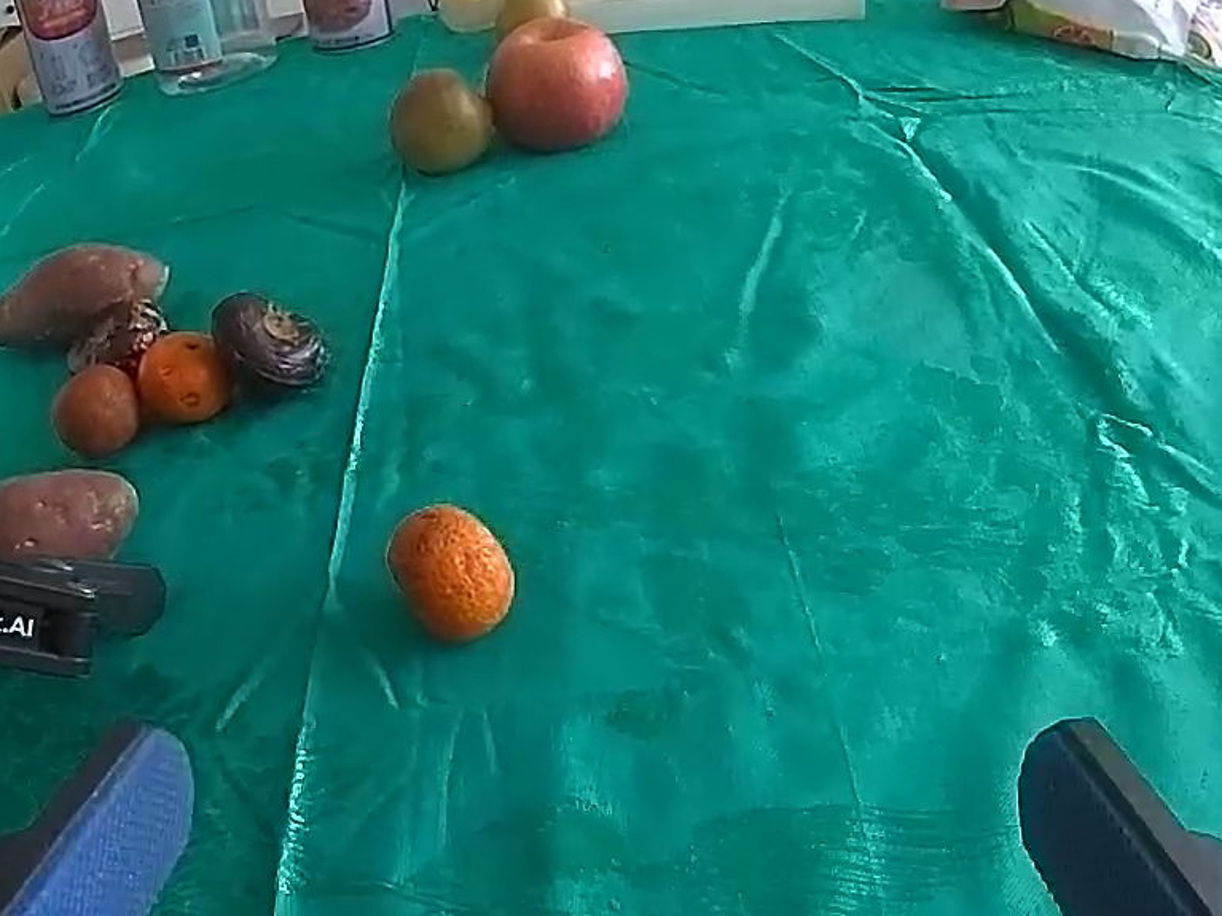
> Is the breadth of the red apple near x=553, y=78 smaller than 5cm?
No
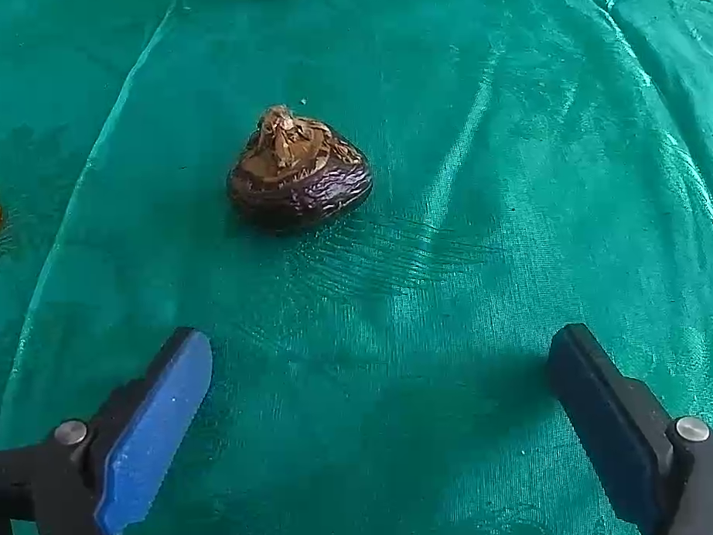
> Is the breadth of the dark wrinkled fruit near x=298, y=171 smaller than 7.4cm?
Yes
